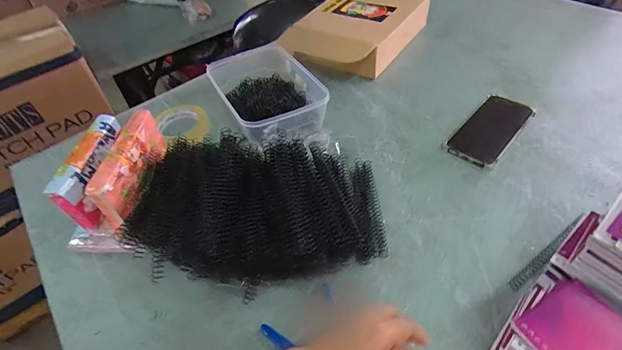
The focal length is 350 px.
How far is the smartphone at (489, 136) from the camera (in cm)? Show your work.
Opposite edges: (511, 100), (465, 160)
Physical span across the view ≈ 12.4 cm
Apparent span = sqrt((511 - 465)^2 + (160 - 100)^2) = 76 px
Distance = focal length * physical span / apparent span = 350 * 12.4 / 76 = 57.1 cm
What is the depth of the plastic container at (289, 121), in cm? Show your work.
Opposite edges: (248, 50), (304, 138)
Physical span across the view ≈ 19.7 cm
Apparent span = sqrt((304 - 248)^2 + (138 - 50)^2) = 104 px
Distance = focal length * physical span / apparent span = 350 * 19.7 / 104 = 66.3 cm
